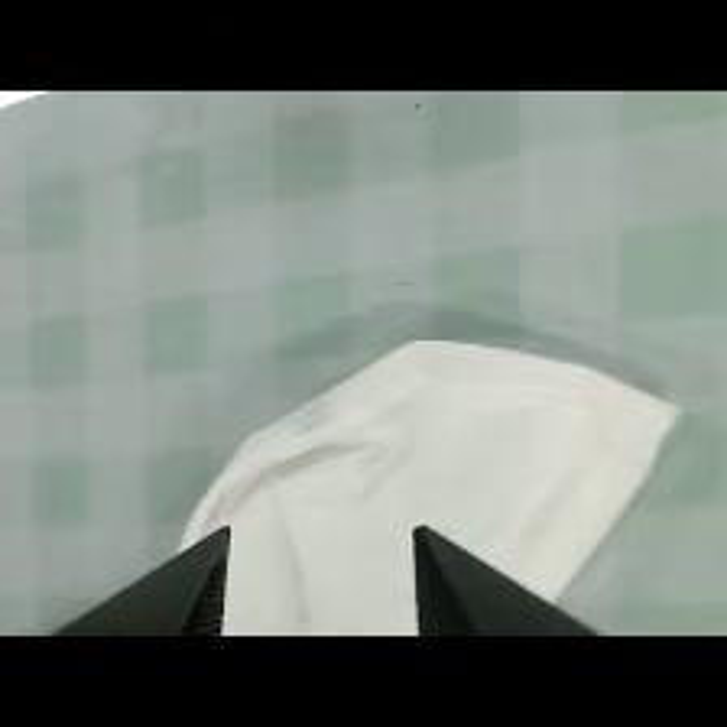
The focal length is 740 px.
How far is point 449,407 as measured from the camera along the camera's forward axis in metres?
0.349

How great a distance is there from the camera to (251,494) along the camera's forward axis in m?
0.388

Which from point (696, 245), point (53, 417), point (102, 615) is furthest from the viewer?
point (53, 417)

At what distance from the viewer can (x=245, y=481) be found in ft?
1.278

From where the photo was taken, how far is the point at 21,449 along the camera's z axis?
44.3 cm

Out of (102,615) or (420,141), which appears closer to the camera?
(102,615)

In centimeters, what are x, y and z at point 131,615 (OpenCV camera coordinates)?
(-3.4, 3.9, 13.7)

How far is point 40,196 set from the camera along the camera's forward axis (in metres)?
0.436

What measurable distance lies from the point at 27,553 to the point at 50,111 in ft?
0.850

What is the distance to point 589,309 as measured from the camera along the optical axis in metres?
0.325

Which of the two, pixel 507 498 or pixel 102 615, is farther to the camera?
pixel 507 498

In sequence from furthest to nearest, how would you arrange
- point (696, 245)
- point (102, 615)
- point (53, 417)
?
point (53, 417) > point (696, 245) > point (102, 615)

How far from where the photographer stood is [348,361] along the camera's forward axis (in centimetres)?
36.8

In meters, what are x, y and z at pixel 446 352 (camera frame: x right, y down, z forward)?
(0.061, -0.024, 0.350)

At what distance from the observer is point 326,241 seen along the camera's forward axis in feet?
1.218

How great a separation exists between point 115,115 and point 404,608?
0.308 metres

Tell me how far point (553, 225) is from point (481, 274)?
0.037 metres

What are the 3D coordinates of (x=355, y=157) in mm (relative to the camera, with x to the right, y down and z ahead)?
(20, -121, 366)

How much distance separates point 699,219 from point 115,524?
0.328 m

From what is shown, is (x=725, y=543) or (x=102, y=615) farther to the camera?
(x=725, y=543)

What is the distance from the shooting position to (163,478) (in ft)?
1.342

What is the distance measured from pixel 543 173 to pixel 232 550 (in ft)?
0.780

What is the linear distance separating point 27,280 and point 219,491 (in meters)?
0.174
